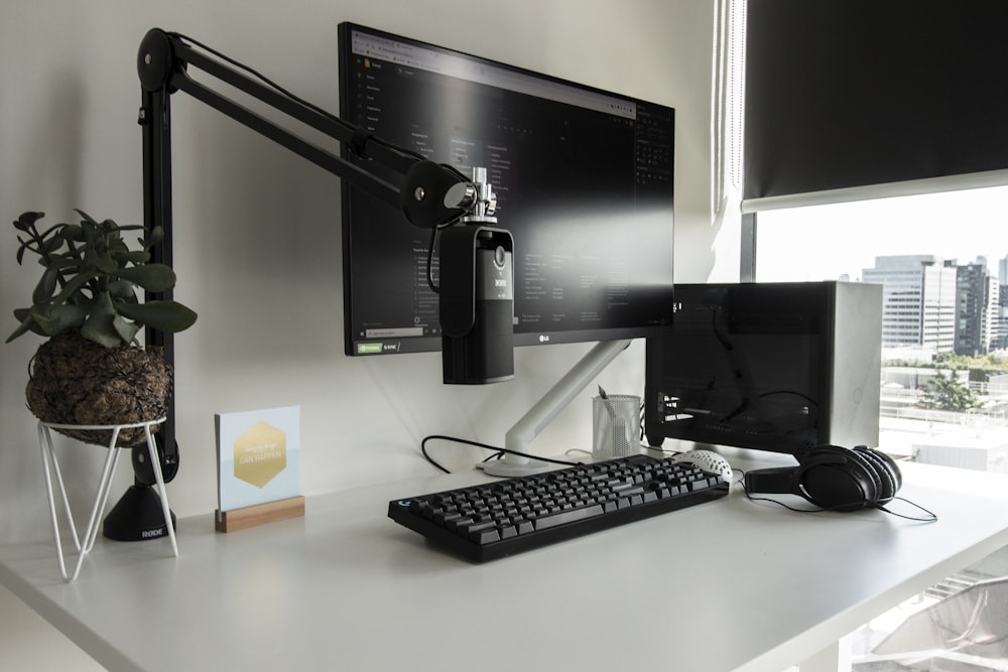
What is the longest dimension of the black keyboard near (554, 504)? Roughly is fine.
1 foot
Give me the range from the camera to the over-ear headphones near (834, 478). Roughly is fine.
4 feet
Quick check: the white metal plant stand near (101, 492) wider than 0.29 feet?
yes
